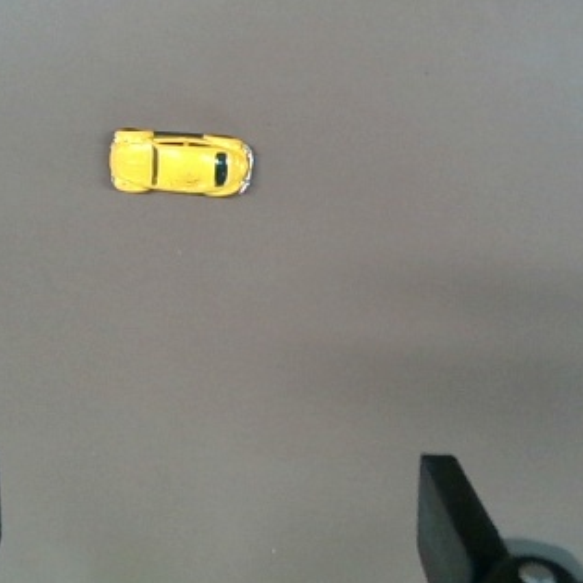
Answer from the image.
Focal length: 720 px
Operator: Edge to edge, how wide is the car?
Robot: 44 millimetres
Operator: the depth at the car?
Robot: 531 millimetres
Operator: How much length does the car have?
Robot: 108 millimetres
